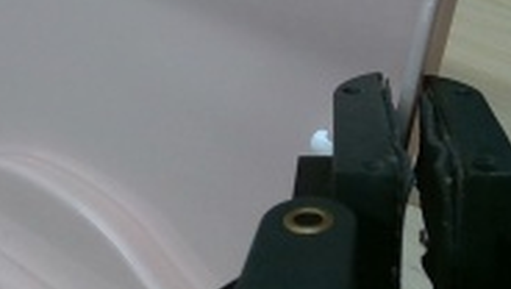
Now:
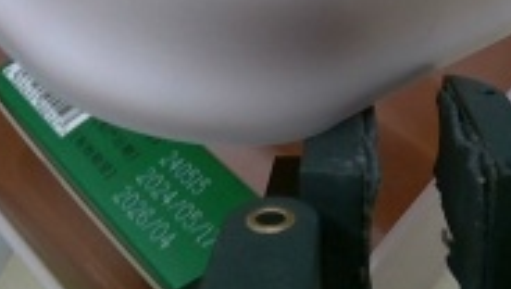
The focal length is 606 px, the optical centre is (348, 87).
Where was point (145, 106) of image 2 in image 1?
out of view
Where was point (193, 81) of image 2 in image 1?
out of view
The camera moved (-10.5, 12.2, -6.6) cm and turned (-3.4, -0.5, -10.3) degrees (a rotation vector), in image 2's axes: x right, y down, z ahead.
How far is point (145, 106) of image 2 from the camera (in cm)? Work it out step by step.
Match in image 1: out of view, so can't triangulate
Depth by eye: about 7.9 cm
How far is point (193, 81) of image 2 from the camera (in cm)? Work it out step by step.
Match in image 1: out of view, so can't triangulate
Depth by eye: about 7.8 cm
